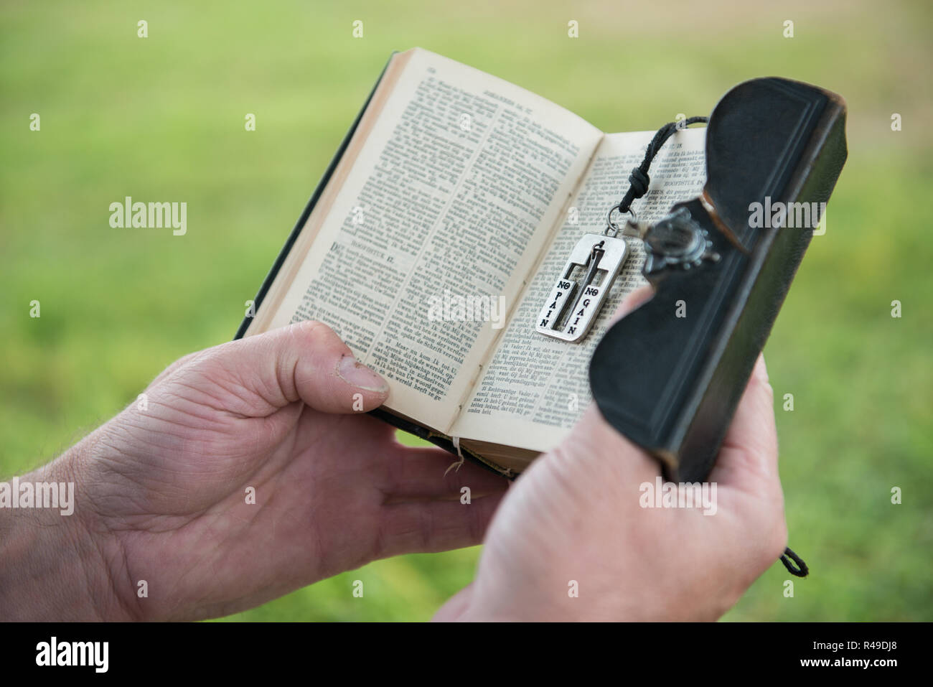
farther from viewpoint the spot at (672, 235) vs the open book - The open book
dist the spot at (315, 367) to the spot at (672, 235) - 140 mm
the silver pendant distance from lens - 437 mm
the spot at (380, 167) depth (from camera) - 483 mm
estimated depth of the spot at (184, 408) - 458 mm
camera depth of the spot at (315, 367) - 451 mm
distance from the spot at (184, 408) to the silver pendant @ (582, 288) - 154 mm
